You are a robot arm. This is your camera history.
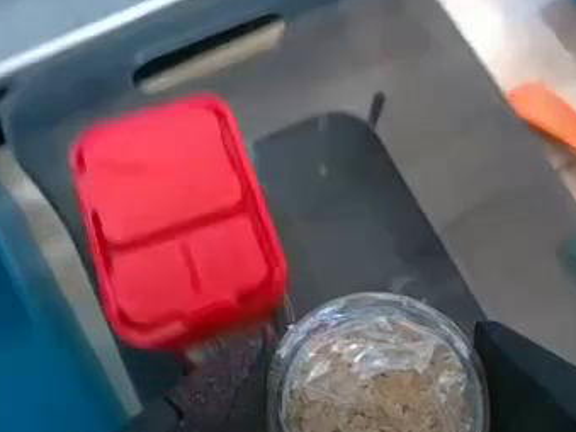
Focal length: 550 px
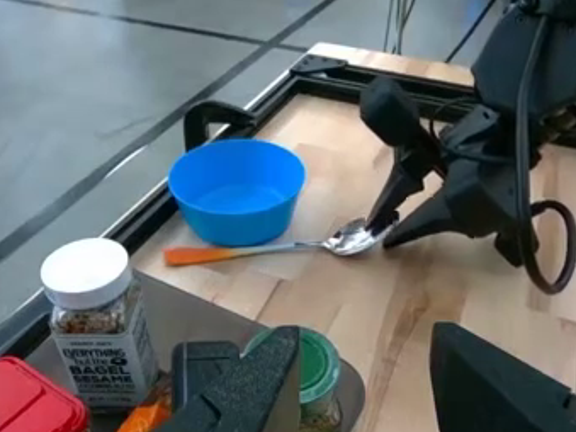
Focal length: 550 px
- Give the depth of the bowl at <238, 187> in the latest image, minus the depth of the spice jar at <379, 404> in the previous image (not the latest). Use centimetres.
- 44.3cm.
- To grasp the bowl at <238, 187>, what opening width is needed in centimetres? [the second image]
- 11.3cm.
